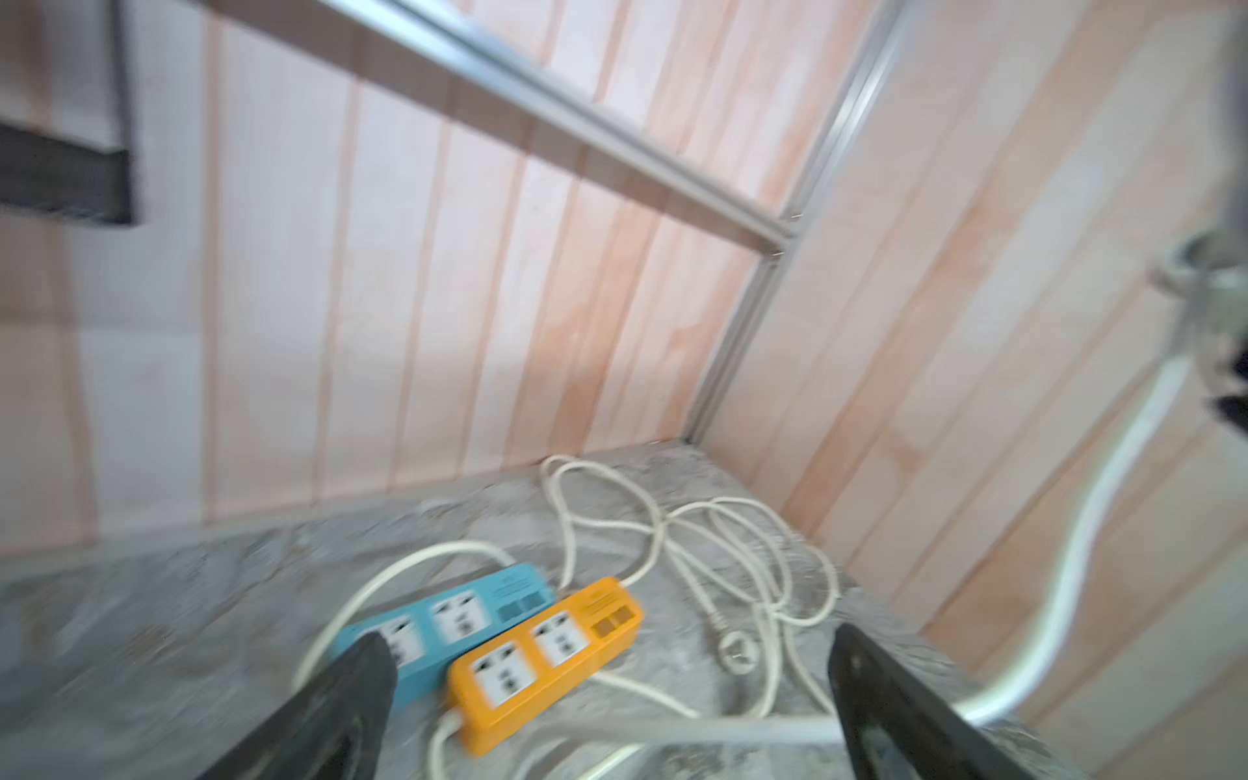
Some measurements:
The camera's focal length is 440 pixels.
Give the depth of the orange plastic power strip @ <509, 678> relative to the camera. approximately 0.299m
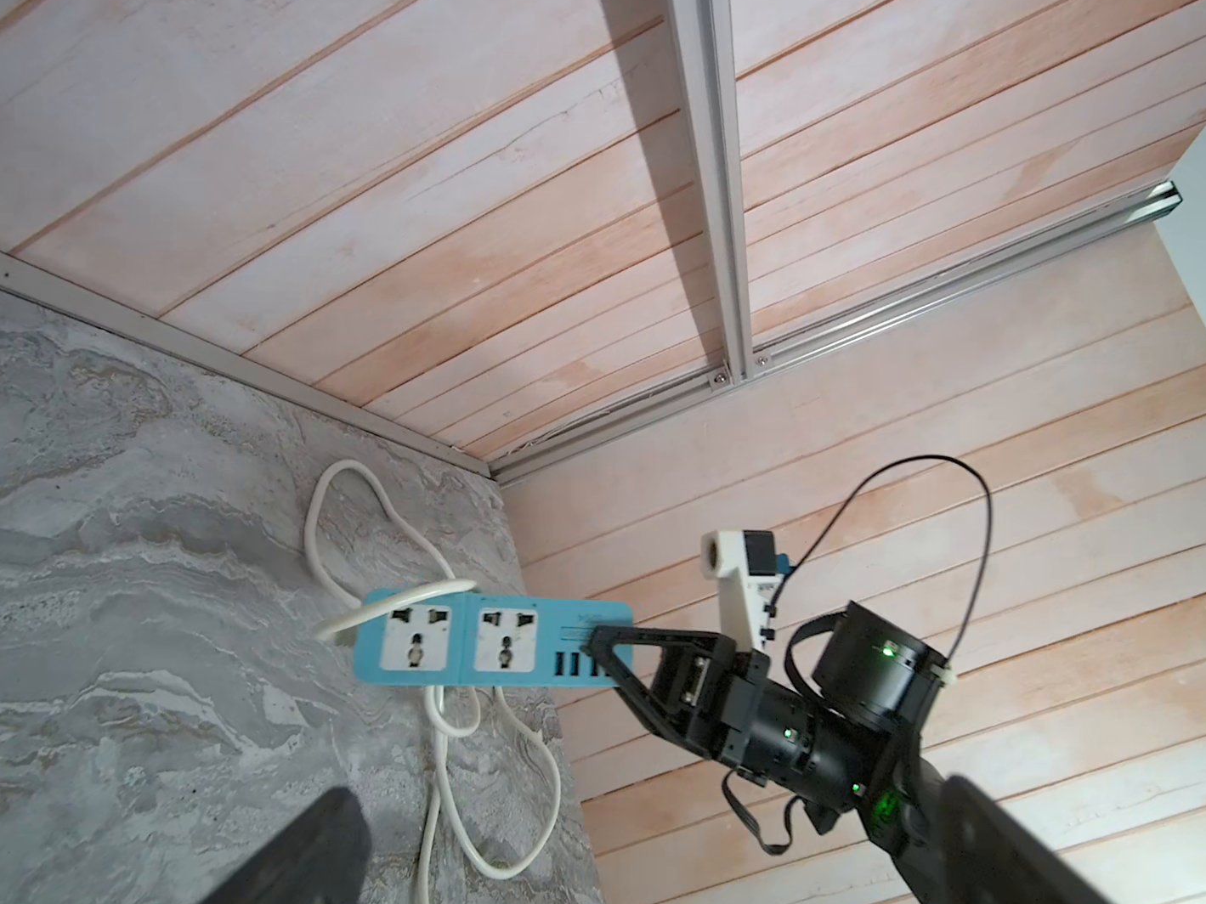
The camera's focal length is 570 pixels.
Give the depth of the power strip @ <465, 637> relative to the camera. approximately 0.357m
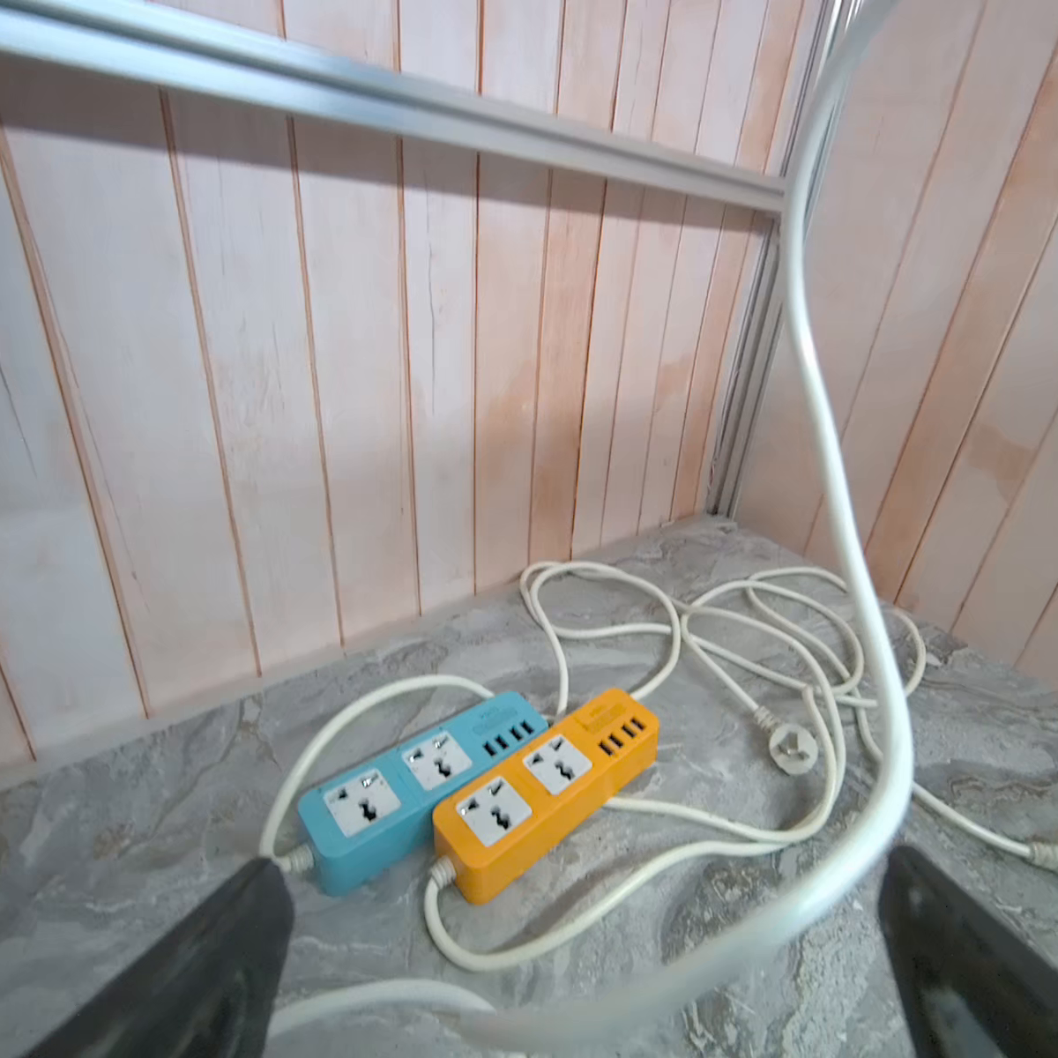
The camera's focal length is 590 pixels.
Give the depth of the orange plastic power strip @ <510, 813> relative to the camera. approximately 0.348m
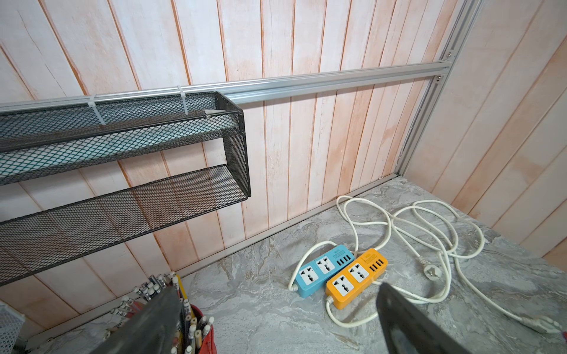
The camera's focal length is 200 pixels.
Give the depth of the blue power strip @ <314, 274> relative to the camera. approximately 0.453m
